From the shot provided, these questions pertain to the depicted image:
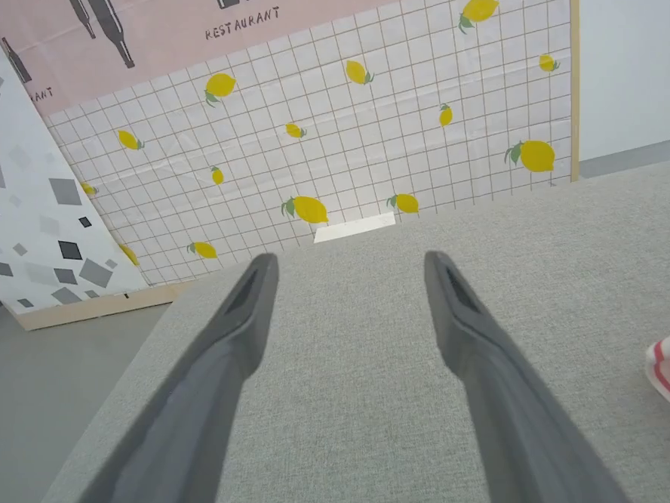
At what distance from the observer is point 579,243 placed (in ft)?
1.061

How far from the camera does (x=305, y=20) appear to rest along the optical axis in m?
0.770

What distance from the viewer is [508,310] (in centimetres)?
28.1

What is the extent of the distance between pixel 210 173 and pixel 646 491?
979 millimetres

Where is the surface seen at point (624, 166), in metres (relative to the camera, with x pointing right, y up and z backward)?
(0.880, 0.259, -1.086)

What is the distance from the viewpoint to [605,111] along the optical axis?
100.8 cm

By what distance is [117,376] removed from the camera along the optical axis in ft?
3.259

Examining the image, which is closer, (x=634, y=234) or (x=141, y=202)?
(x=634, y=234)

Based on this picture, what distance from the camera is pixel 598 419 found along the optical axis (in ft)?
0.656

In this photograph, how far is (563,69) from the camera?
799 millimetres

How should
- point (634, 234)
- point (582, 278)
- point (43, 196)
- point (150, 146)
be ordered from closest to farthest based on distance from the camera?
point (582, 278) < point (634, 234) < point (150, 146) < point (43, 196)

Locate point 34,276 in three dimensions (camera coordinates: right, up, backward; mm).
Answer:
(-988, -81, -1182)

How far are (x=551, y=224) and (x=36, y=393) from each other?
4.401 feet

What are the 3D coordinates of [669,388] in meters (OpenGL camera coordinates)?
(0.183, -0.075, -0.195)

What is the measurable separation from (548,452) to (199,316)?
41.4cm

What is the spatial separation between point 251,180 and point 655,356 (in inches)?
35.49

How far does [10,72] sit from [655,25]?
1.616 meters

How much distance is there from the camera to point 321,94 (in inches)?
33.33

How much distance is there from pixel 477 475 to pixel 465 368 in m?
0.157

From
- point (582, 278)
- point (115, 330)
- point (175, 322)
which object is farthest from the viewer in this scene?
point (115, 330)

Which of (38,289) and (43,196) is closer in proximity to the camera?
(43,196)

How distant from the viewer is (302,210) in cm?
100.9

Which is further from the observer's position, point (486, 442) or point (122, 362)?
point (122, 362)
